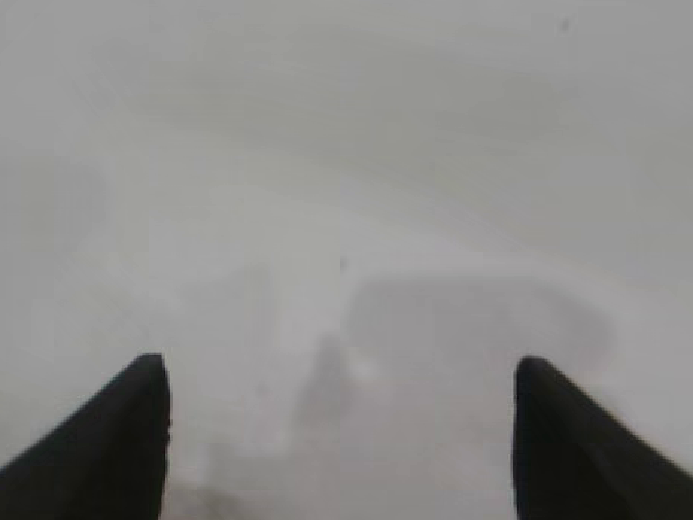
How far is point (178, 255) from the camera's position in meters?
0.296

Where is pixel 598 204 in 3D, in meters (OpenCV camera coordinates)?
(0.091, -0.020, 0.278)

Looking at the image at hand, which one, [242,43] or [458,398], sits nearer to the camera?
[458,398]

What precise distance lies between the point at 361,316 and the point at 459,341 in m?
0.036

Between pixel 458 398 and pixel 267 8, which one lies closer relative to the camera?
pixel 458 398

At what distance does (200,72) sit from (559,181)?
0.499 ft

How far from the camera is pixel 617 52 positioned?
290 mm

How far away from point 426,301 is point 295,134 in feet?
0.280

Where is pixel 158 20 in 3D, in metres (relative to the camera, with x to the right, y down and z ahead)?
(-0.081, -0.104, 0.326)

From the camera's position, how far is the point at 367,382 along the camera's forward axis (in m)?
0.274

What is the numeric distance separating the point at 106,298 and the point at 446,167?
0.139 m

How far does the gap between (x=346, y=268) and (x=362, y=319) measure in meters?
0.020

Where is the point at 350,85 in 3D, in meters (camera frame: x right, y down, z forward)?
(0.002, -0.070, 0.304)

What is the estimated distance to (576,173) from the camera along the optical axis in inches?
11.08

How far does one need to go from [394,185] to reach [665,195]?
9.7 centimetres

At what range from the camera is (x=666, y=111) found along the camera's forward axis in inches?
11.10

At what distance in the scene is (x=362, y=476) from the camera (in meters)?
0.267

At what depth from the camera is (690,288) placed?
0.267 meters

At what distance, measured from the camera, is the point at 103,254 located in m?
0.301

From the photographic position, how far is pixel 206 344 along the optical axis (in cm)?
28.5
